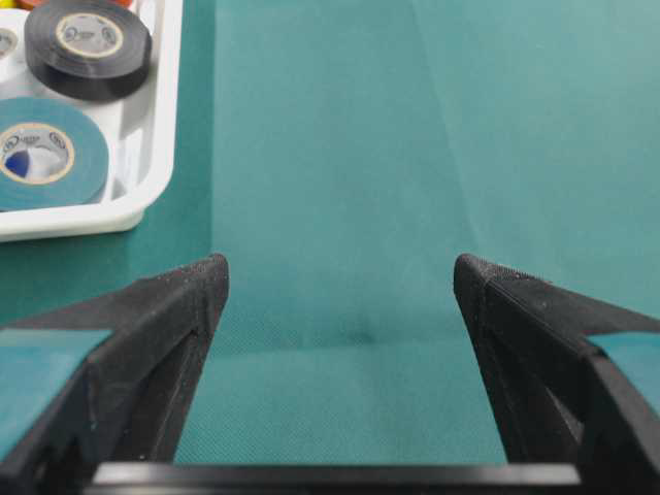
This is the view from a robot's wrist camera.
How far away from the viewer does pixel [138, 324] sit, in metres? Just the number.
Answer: 0.112
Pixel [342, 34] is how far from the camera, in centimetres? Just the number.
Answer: 42.7
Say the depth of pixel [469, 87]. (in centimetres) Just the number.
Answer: 39.6
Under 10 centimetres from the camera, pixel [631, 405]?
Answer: Yep
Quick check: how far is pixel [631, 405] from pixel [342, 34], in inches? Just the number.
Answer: 14.8
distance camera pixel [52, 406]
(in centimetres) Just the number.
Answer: 9.1
